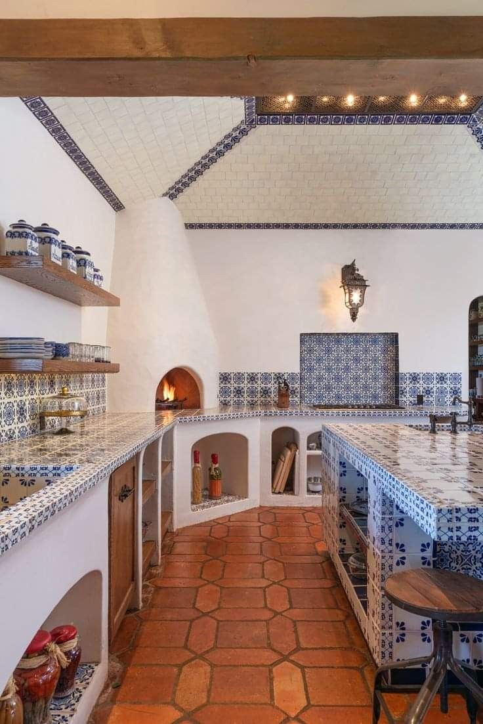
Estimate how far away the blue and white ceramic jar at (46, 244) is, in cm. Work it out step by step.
Opposite edges: (46, 223), (54, 262)
Physical size ≈ 23.4 cm
Size in pixels = √((54 − 46)² + (262 − 223)²) = 40 px
Focal length ≈ 460 px
Depth = focal length × physical size ÷ size in pixels = 460 × 23.4 ÷ 40 = 269.1 cm
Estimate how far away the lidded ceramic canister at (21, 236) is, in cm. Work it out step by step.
Opposite edges: (21, 219), (21, 256)
Physical size ≈ 19.4 cm
Size in pixels = 256 − 219 = 37 px
Depth = focal length × physical size ÷ size in pixels = 460 × 19.4 ÷ 37 = 241.2 cm
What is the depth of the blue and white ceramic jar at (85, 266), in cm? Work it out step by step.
Opposite edges: (84, 249), (88, 281)
Physical size ≈ 22.4 cm
Size in pixels = √((88 − 84)² + (281 − 249)²) = 32 px
Depth = focal length × physical size ÷ size in pixels = 460 × 22.4 ÷ 32 = 322.0 cm
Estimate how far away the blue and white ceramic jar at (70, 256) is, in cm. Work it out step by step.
Opposite edges: (63, 240), (76, 273)
Physical size ≈ 23.1 cm
Size in pixels = √((76 − 63)² + (273 − 240)²) = 35 px
Depth = focal length × physical size ÷ size in pixels = 460 × 23.1 ÷ 35 = 303.6 cm
